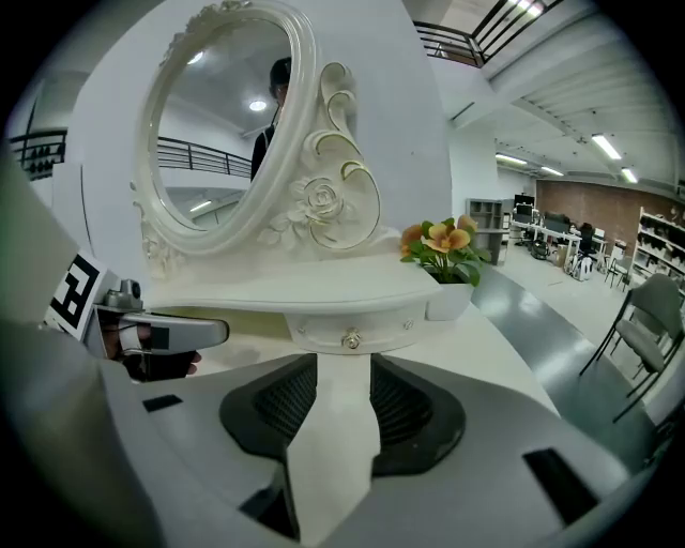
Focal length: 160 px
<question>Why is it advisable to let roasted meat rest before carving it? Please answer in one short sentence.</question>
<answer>Resting allows the meat to retain more of its juices when it is cut.</answer>
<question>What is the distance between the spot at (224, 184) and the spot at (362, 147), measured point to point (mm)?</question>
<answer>roughly 4159 millimeters</answer>
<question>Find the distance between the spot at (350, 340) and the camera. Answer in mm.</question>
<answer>roughly 174 millimeters</answer>
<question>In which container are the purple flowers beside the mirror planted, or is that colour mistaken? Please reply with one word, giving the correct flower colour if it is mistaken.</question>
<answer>Orange</answer>
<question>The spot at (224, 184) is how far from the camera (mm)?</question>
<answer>roughly 2834 millimeters</answer>
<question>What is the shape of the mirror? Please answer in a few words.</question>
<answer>An upright oval</answer>
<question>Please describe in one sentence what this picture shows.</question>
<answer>A gripper is positioned before an ornate white dressing table with a mirror and a potted plant, with an open office area containing desks, chairs and shelves in the background.</answer>
